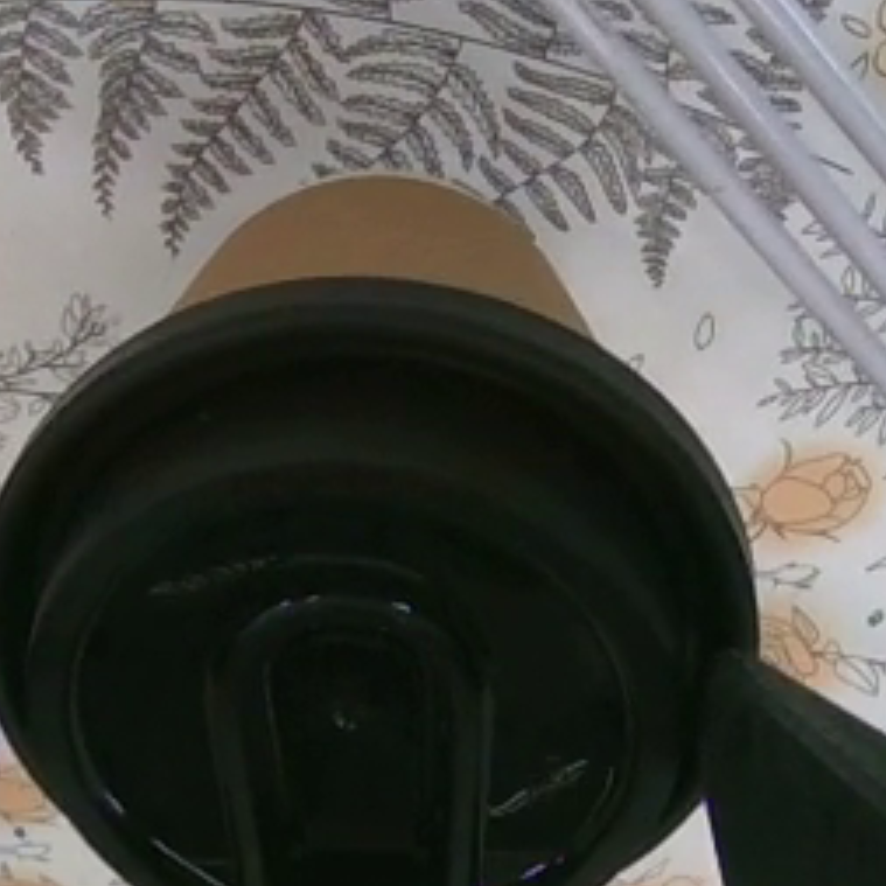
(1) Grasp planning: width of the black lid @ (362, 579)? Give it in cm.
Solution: Approximately 7.9 cm.
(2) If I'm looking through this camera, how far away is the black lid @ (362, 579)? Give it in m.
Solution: Approximately 0.138 m.
